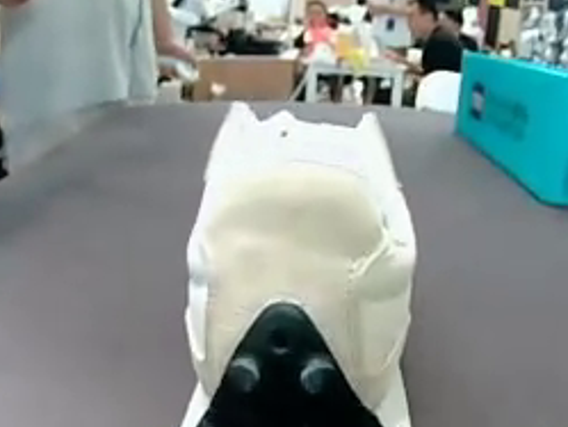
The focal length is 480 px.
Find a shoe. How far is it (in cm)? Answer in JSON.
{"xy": [304, 247], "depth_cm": 13.0}
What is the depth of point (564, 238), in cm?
40.8
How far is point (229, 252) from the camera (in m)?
0.131
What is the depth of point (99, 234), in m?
0.350
